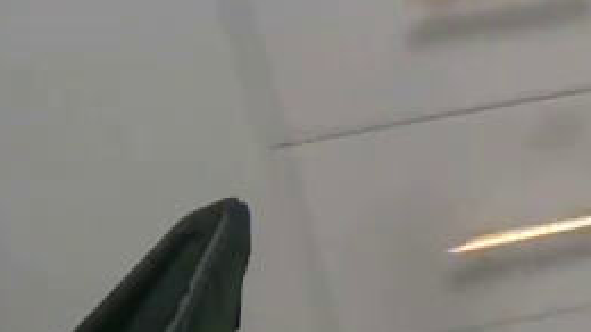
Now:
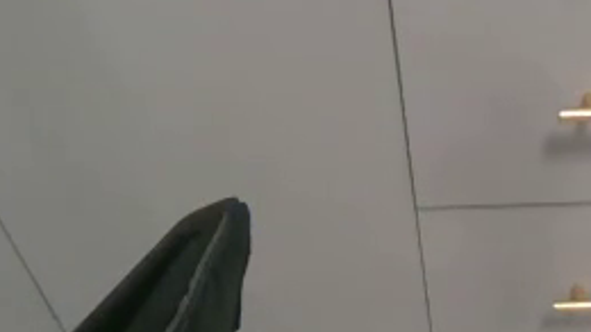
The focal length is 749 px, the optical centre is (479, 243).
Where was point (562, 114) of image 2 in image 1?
[454, 251]
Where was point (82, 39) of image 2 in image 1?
out of view
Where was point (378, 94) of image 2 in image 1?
[285, 256]
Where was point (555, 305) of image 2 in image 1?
out of view
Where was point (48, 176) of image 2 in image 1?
out of view
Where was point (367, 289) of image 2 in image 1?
out of view
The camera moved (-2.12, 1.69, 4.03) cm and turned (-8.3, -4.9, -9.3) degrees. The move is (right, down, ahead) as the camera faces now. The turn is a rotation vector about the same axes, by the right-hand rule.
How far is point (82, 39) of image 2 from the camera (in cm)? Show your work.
In image 1: out of view, so can't triangulate
Depth ≈ 58.7 cm
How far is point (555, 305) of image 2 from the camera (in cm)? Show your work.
In image 1: out of view, so can't triangulate
Depth ≈ 77.4 cm
